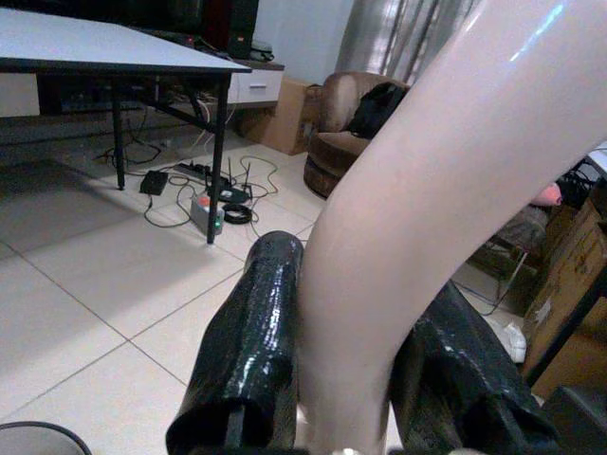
In this image, the depth of the surface at (569,263) is roughly 1.196m.
In terms of distance to the camera, between the surface at (131,342) and the surface at (566,256) the larger belongs to the surface at (566,256).
Judging by eye, the surface at (524,348) is 1.126m from the camera.
As the crow flies, the surface at (569,263) to the surface at (359,382) is 1.392m.
